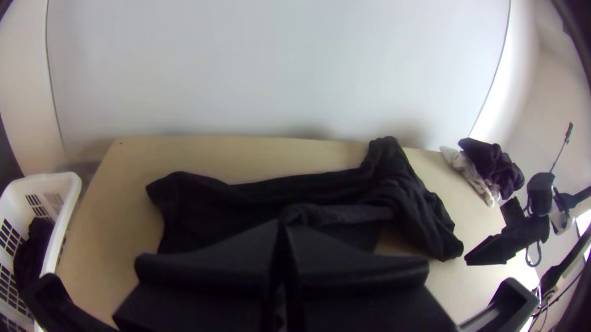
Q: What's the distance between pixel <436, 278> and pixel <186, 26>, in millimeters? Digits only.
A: 738
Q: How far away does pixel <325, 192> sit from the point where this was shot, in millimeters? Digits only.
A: 371
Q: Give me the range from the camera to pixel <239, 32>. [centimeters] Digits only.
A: 42
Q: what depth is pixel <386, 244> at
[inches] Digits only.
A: 12
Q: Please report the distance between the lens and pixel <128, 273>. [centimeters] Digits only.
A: 20
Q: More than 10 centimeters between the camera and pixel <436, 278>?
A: Yes.
